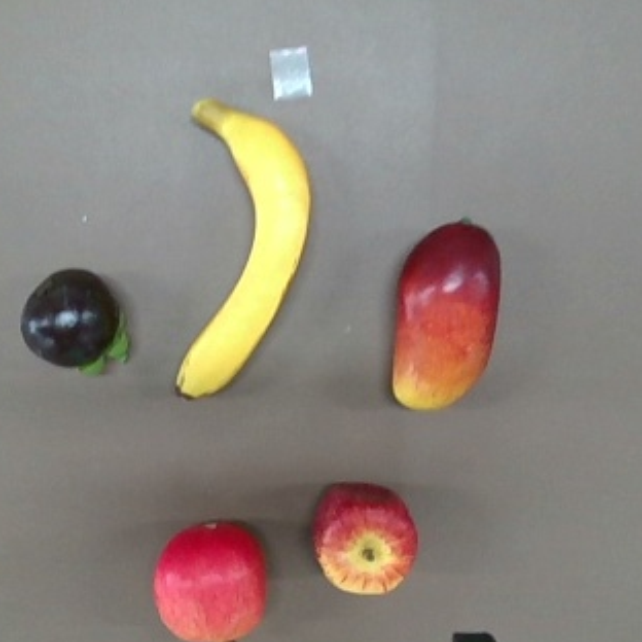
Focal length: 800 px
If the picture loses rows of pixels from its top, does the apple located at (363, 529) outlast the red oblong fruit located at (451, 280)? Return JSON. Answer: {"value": "yes"}
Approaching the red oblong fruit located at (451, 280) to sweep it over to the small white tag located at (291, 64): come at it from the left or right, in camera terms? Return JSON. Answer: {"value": "right"}
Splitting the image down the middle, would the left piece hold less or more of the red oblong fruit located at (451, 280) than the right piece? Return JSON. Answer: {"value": "less"}
